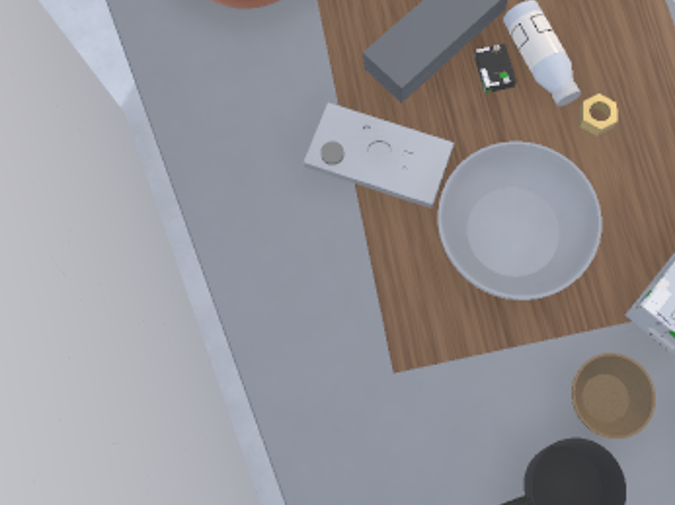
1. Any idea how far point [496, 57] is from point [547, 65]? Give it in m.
0.06m
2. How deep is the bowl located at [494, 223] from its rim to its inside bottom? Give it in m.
0.05m
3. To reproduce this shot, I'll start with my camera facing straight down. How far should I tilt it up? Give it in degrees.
15 degrees
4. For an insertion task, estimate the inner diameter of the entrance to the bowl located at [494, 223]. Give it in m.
0.16m
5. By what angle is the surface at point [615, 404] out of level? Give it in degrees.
1 degree
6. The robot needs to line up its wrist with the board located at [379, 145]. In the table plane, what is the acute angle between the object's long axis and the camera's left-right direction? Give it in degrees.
20 degrees
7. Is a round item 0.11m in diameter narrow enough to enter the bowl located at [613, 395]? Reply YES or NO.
NO
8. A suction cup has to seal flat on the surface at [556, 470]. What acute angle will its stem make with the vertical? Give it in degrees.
0 degrees
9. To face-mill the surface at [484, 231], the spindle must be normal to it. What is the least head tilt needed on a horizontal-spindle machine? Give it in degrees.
90 degrees
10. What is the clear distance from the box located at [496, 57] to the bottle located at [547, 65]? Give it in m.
0.01m
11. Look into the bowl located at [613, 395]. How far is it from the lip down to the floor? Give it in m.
0.03m
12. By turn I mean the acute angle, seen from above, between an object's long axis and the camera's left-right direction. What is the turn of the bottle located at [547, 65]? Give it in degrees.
67 degrees
